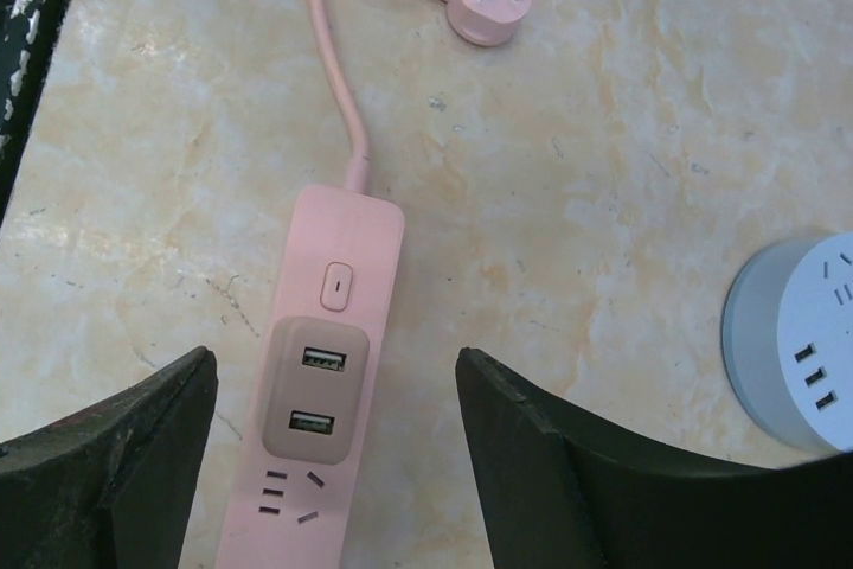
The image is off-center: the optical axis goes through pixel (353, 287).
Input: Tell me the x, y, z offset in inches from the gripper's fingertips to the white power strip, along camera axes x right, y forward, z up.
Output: (8.1, 3.3, 0.5)
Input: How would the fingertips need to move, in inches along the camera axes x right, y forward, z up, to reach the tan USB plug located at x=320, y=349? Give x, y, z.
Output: (-0.3, 1.2, 0.0)
